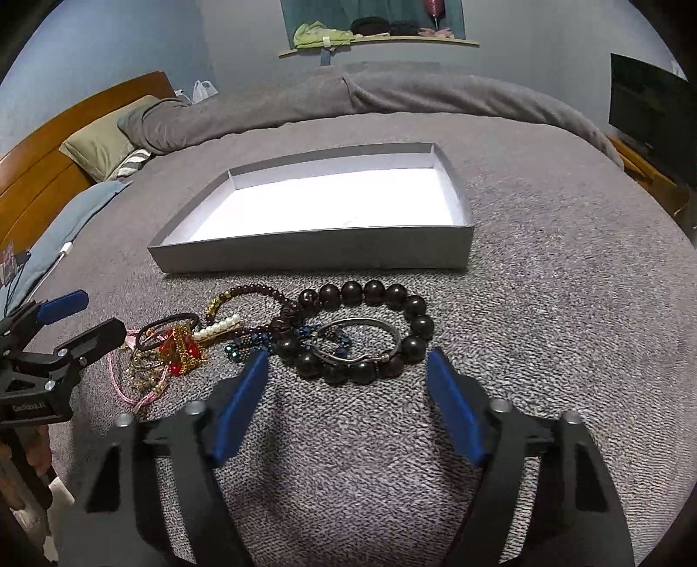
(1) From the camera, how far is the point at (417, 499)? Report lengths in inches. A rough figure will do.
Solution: 4 in.
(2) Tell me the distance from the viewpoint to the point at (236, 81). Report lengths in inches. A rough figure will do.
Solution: 69 in.
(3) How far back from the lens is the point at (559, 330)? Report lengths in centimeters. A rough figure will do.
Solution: 12 cm.
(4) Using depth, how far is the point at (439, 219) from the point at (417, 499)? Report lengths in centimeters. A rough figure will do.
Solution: 21 cm.
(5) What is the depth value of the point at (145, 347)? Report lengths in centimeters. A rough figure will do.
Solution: 16 cm.
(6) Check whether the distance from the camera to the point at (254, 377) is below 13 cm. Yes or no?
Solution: Yes.
